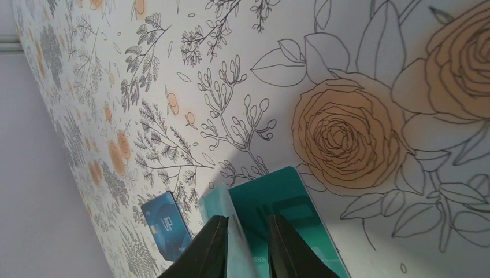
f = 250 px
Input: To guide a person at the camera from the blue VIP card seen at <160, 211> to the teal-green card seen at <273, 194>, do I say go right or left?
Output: right
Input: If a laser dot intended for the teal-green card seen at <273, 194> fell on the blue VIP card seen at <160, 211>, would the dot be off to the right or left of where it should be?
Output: left
